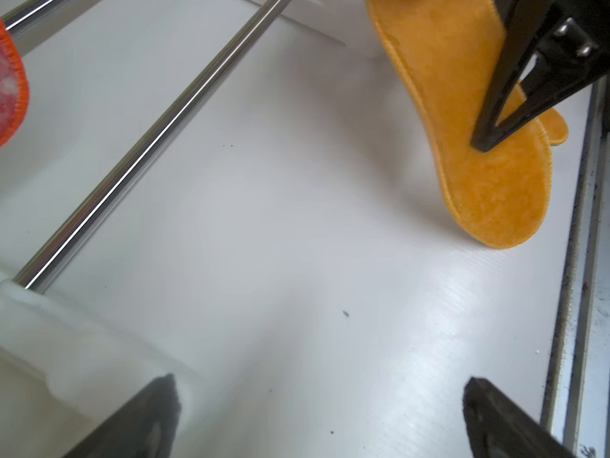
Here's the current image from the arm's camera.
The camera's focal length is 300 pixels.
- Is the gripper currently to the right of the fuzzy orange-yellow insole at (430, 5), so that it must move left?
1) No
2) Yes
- 1
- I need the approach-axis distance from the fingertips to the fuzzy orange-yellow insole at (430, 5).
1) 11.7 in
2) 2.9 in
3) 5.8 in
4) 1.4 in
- 3
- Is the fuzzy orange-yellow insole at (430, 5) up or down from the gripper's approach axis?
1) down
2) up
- 2
